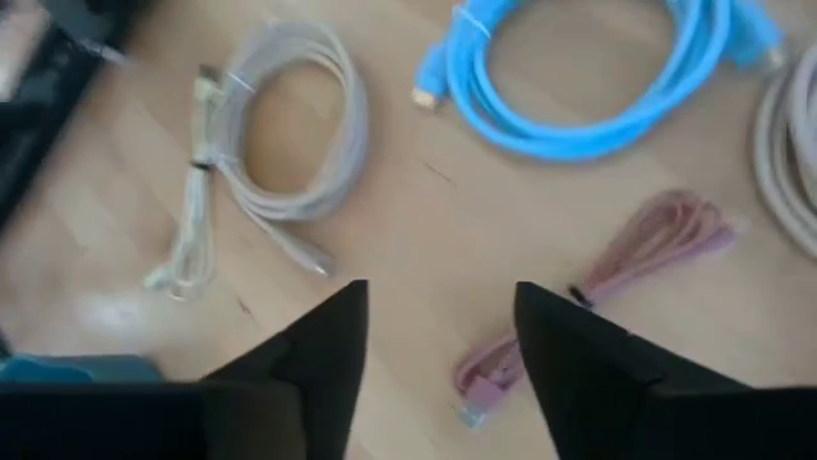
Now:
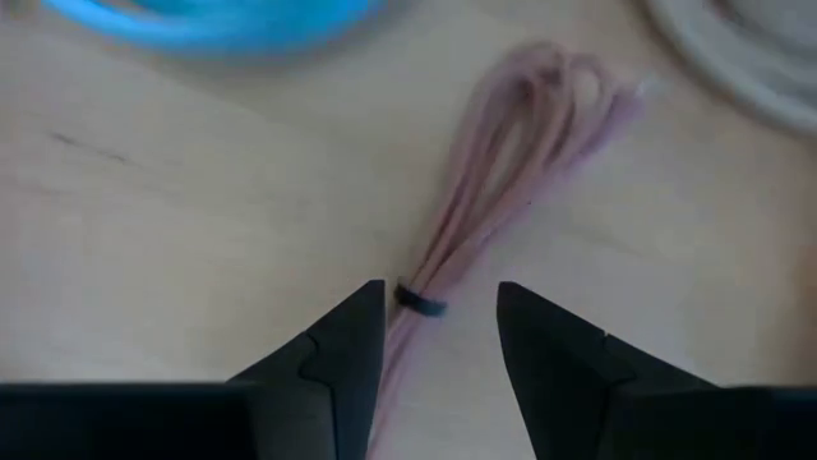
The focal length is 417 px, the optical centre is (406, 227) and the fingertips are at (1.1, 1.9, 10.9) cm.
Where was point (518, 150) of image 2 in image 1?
[661, 241]
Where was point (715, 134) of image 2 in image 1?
[787, 267]
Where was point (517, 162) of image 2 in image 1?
[658, 247]
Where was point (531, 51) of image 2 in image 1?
[682, 194]
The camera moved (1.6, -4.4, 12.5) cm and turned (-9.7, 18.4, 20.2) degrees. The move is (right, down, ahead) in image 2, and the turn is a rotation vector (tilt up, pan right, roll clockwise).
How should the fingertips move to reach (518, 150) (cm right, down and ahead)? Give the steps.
Same point in image 1: (661, 241)
Lens distortion: small
Without the rotation = (661, 241) rotated by (9.7, -18.4, -20.2) degrees = (487, 115)
Disparity in y = 115 − 150 = -35 px
Pixels from centre = 115 − 227 = -112 px
Depth = (focal length × move down − pixels from centre × move ahead) ÷ disparity = (417 × (-4.4) − (-112) × 12.5) ÷ (-35) = (-1834.8 − (-1400)) ÷ (-35) = -434.8 ÷ (-35) = 12.4 cm
Right of the camera = (x − centre x) × depth ÷ focal length = (518 − 406) × 12.4 ÷ 417 = 3.3 cm
Down from the camera = (y − centre y) × depth ÷ focal length = (150 − 227) × 12.4 ÷ 417 = -2.3 cm
From the fingertips = (right, down, depth) − fingertips = (3.3, -2.3, 12.4) − (1.1, 1.9, 10.9) = (2.2, -4.2, 1.5) cm
If I closed now, would that point be between the fingertips? no
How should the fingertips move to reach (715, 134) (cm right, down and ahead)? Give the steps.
Same point in image 1: (787, 267)
Lens distortion: small
Without the rotation = (787, 267) rotated by (9.7, -18.4, -20.2) degrees = (580, 106)
Disparity in x = 580 − 715 = -135 px
Pixels from centre = 580 − 406 = 174 px
Depth = (focal length × move right − pixels from centre × move ahead) ÷ disparity = (417 × 1.6 − 174 × 12.5) ÷ (-135) = (667.2 − 2175) ÷ (-135) = -1507.8 ÷ (-135) = 11.2 cm
Right of the camera = (x − centre x) × depth ÷ focal length = (715 − 406) × 11.2 ÷ 417 = 8.3 cm
Down from the camera = (y − centre y) × depth ÷ focal length = (134 − 227) × 11.2 ÷ 417 = -2.5 cm
From the fingertips = (right, down, depth) − fingertips = (8.3, -2.5, 11.2) − (1.1, 1.9, 10.9) = (7.2, -4.4, 0.3) cm
If I closed now, would that point be between the fingertips? no
